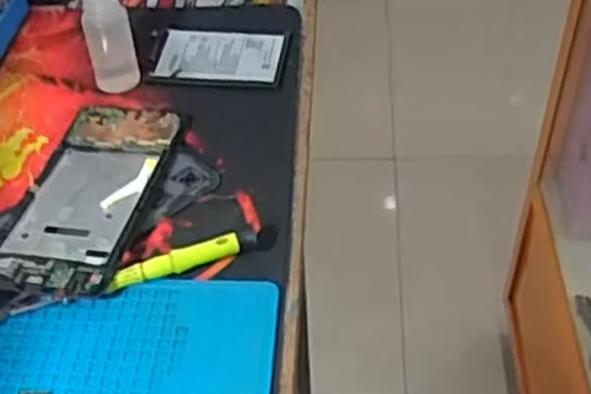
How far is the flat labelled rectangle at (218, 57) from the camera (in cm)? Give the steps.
Edges: (158, 54), (281, 61)
Physical size ≈ 8.8 cm
Size in the image = √((281 - 158)² + (61 - 54)²) = 123 px
Focal length ≈ 800 px
Distance = focal length · physical size / size in the image = 800 · 8.8 / 123 = 57.2 cm
